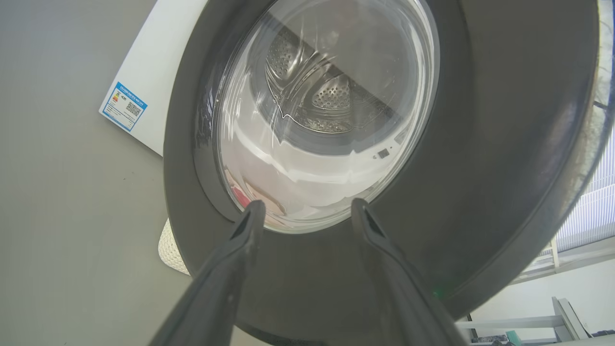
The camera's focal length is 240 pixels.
distance from camera to the surface at (86, 307)	383mm
distant one of the surface at (49, 216), the surface at (57, 334)	The surface at (49, 216)
lens-to-surface at (141, 290) distance	462mm
the surface at (55, 285) range from camera	365mm
measured depth of the surface at (64, 327)	348mm
camera depth of the surface at (74, 288)	384mm
distance between the surface at (141, 290) and the surface at (57, 334)	139mm
